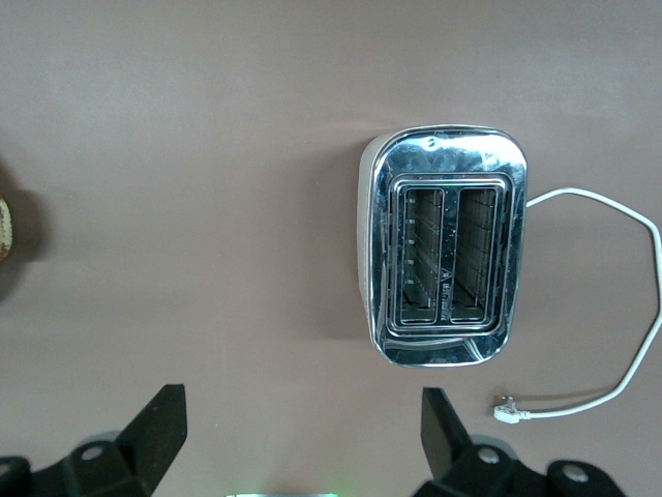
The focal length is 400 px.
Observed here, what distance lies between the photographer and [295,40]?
0.508 meters

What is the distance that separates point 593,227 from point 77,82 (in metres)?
0.736

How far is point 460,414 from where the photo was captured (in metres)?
0.652

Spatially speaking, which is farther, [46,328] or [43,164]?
[46,328]

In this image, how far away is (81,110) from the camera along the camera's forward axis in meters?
0.523

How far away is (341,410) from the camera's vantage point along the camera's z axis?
64.5 cm

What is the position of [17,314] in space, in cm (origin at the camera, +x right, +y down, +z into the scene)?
(-47.3, 9.5, 59.1)

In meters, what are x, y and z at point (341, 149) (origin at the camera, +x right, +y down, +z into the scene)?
(0.011, -0.136, 0.543)

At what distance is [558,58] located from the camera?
0.519m

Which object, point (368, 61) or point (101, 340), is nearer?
point (368, 61)

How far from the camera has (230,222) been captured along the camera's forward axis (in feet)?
1.850

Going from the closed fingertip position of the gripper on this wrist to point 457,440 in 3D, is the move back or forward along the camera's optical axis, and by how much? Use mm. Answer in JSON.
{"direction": "back", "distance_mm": 50}

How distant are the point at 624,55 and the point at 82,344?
2.844ft

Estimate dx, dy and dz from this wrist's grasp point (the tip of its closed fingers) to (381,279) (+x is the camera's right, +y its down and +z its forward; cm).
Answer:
(5.9, -3.1, 24.1)

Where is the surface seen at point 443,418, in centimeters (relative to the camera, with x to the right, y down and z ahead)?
(3.4, 5.2, 12.3)

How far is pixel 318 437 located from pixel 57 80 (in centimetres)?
64.1

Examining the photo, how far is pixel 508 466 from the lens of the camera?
100mm

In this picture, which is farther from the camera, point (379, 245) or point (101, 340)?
point (101, 340)

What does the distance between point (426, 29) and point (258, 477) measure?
733 mm

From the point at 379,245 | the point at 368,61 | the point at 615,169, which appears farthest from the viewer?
the point at 615,169

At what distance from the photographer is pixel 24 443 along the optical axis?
648 mm

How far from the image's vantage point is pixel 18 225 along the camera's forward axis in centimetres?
55.9

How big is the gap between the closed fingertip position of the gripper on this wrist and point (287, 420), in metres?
0.534

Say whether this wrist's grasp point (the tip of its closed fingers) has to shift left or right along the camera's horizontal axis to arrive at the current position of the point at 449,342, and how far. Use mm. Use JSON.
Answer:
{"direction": "right", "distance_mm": 132}

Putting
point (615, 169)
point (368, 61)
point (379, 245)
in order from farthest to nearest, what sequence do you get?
point (615, 169) → point (368, 61) → point (379, 245)

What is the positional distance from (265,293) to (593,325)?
50.7 cm

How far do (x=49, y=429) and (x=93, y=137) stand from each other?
475mm
